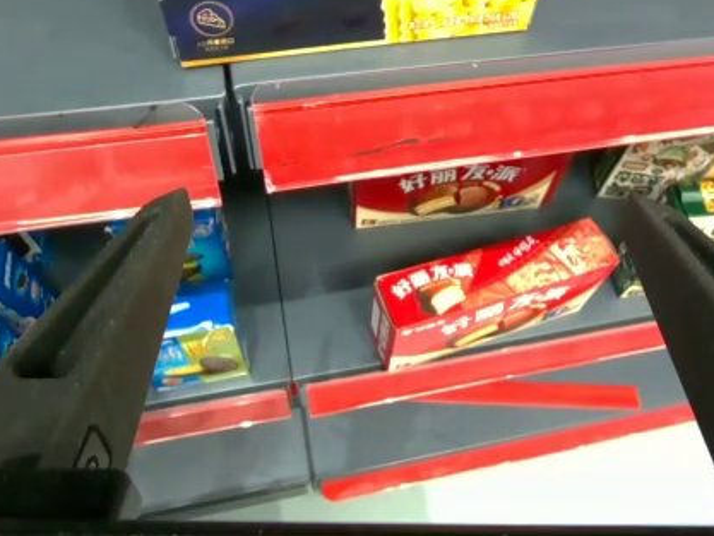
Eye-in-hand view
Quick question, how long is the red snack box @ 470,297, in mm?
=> approx. 248 mm
